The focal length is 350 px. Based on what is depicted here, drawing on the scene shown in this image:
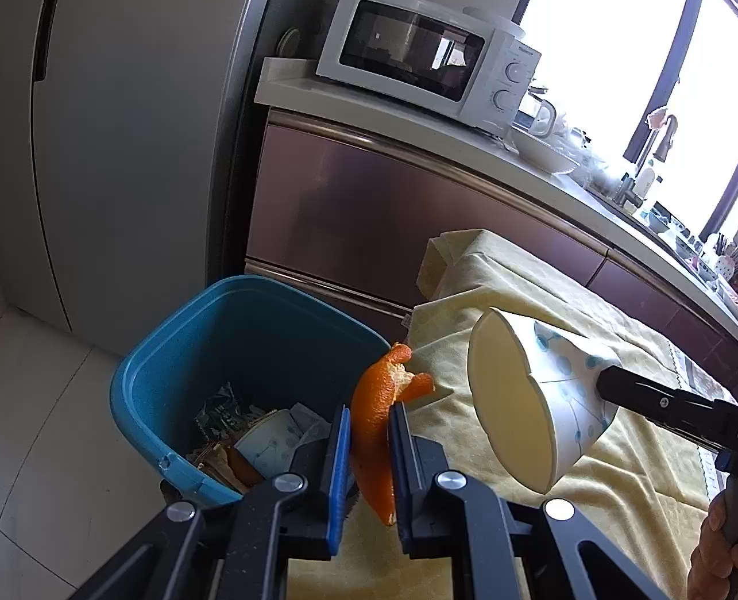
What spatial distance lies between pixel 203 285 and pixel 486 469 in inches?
25.12

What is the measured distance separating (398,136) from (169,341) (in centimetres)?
47.2

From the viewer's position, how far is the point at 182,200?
545mm

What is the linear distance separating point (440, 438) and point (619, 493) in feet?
0.542

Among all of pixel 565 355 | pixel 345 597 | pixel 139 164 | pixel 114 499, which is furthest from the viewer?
pixel 114 499

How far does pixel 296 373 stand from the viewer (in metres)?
0.361

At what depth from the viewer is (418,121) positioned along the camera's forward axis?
0.552 metres

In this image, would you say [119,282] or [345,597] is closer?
[345,597]

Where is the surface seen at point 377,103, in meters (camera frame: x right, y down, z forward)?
(0.016, -0.367, 0.589)

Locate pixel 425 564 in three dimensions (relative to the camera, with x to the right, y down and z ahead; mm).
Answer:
(27, 122, 129)

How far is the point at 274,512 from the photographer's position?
0.065 m

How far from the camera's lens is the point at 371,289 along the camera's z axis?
74.6 cm

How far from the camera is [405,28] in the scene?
0.583 metres

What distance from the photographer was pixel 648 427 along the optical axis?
0.817 ft

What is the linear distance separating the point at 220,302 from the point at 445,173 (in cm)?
44.0

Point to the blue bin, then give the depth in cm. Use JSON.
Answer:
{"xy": [248, 378], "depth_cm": 38.0}

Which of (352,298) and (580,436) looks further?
(352,298)

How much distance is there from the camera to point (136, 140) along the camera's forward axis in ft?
1.548
